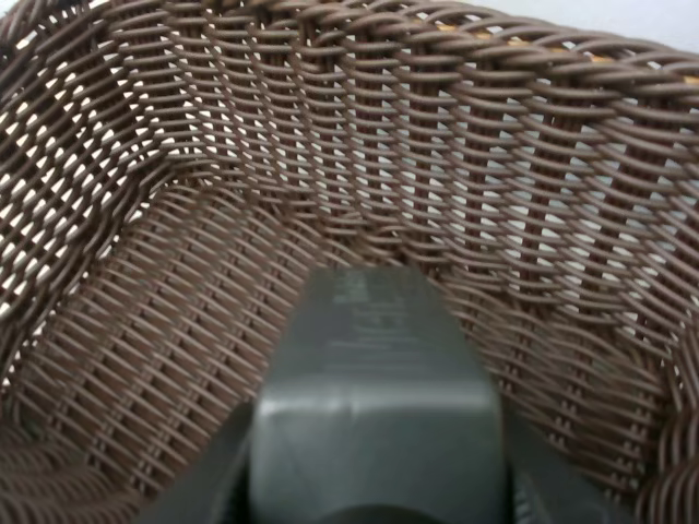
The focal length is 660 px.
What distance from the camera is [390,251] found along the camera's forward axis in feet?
0.933

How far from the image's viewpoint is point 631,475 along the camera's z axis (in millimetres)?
228

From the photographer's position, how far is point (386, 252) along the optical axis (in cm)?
28.5
